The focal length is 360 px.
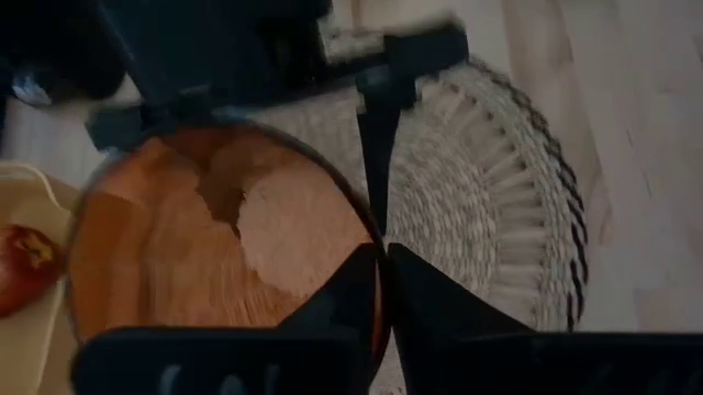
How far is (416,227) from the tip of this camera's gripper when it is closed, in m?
0.185

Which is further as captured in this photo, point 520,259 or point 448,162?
point 448,162

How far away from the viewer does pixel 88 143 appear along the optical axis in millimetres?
360

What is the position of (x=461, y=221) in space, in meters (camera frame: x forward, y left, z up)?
(0.286, -0.087, -0.016)

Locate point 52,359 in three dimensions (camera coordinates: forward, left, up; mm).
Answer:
(273, 234, -123)

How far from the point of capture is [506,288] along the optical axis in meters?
0.271

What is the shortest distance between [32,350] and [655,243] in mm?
526

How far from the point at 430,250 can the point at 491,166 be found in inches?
3.39

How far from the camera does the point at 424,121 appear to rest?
30.8 centimetres

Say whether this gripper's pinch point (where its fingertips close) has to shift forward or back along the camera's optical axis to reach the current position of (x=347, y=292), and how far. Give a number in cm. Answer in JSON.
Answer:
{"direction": "back", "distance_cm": 3.7}

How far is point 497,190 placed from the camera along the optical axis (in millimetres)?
287

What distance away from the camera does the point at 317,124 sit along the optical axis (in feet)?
1.058

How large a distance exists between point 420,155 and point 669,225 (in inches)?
7.70

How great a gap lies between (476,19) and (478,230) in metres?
0.197

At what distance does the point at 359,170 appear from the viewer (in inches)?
12.12

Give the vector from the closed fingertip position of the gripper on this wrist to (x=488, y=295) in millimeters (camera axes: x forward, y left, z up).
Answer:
(162, -93, -54)

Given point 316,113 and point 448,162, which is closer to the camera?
point 448,162

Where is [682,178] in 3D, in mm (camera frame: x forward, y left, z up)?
(273, -255, 18)

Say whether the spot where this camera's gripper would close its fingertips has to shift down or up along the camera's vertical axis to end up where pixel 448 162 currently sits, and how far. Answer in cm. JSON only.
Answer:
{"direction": "up", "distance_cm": 5.1}

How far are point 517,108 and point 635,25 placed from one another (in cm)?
12.8

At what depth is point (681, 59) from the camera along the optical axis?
0.291 meters

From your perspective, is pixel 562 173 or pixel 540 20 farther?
pixel 540 20

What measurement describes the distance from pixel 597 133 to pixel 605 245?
9.1cm

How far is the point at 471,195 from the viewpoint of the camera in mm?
289

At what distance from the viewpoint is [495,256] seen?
277 millimetres
